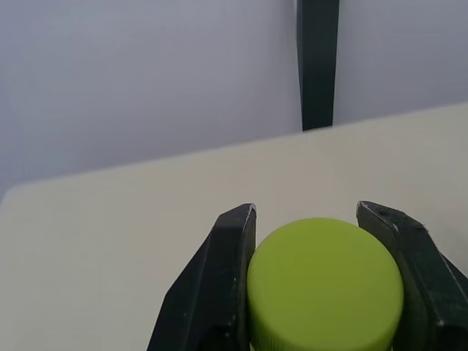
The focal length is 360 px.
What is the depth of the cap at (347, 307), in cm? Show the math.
Actual size ≈ 2.8 cm
Edges: (249, 307), (402, 307)
Apparent size = 402 - 249 = 153 px
Distance = focal length · actual size / apparent size = 360 · 2.8 / 153 = 6.6 cm
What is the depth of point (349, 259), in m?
0.072
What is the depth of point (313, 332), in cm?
6.1
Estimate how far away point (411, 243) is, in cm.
7.2
